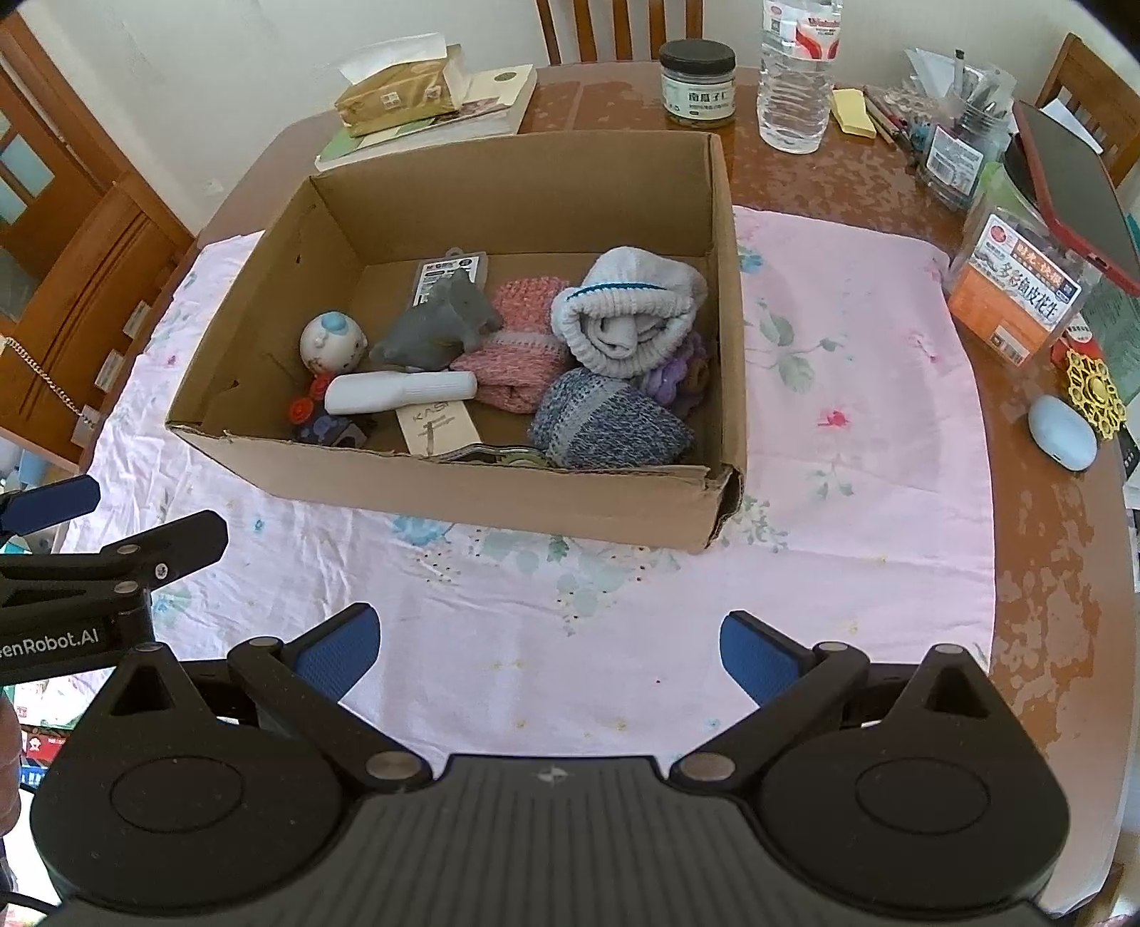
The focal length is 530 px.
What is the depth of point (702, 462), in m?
0.266
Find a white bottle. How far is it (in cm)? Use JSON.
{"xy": [397, 393], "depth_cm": 29.5}
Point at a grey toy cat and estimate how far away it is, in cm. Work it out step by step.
Location: (433, 326)
Edges: (398, 366), (484, 293)
Size in the image = √((484 - 398)² + (366 - 293)²) = 113 px
Physical size ≈ 6.6 cm
Distance = focal length · physical size / size in the image = 530 · 6.6 / 113 = 31.0 cm
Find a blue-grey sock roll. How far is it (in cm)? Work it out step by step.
Location: (610, 422)
Edges: (538, 407), (683, 454)
Size in the image = √((683 - 538)² + (454 - 407)²) = 152 px
Physical size ≈ 7.9 cm
Distance = focal length · physical size / size in the image = 530 · 7.9 / 152 = 27.5 cm
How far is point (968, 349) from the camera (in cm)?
27.7
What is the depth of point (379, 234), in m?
0.367
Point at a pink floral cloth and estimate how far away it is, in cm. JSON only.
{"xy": [856, 401], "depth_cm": 28.3}
